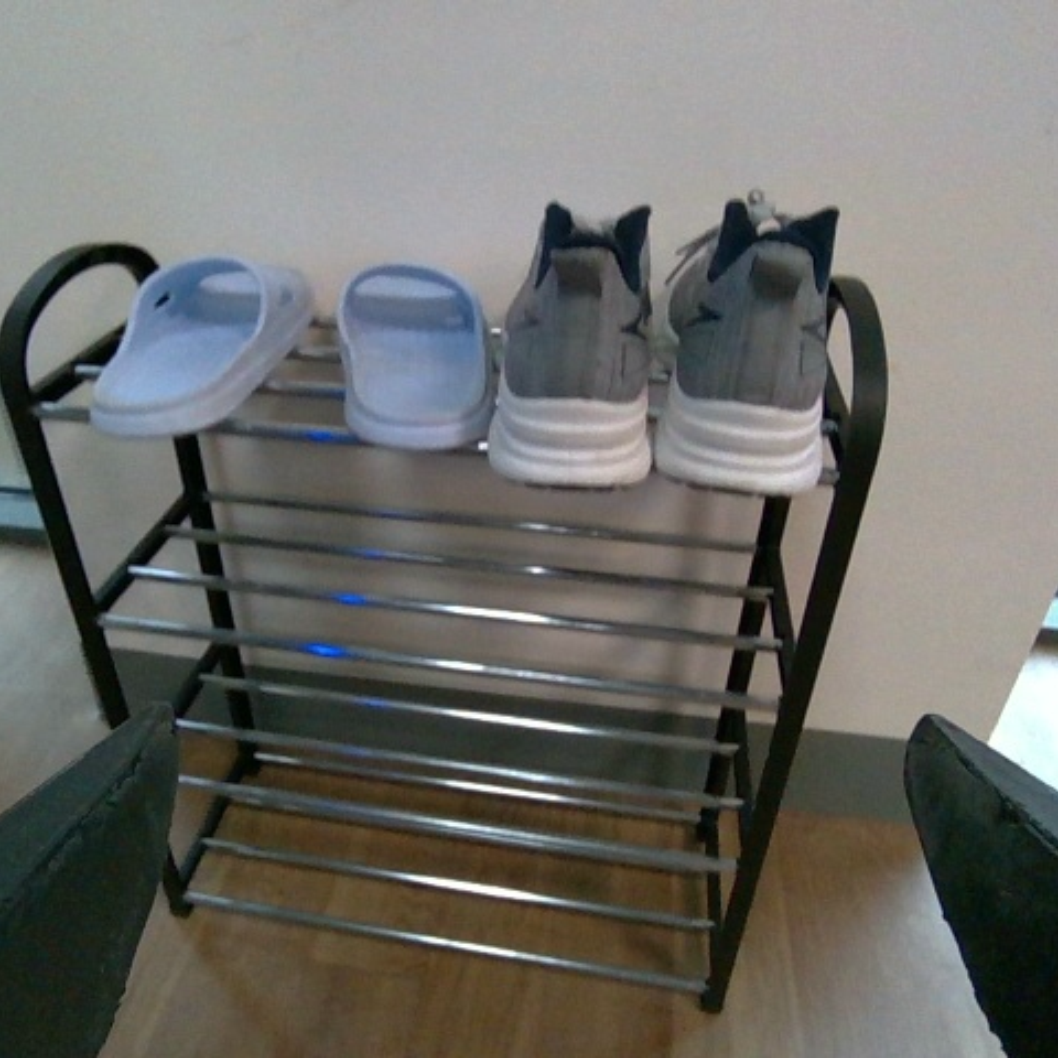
<question>Judging by the image, how wide do you think the slipper at (x=214, y=320) is? Use centimetres. Digits only.</question>
<answer>9.3</answer>
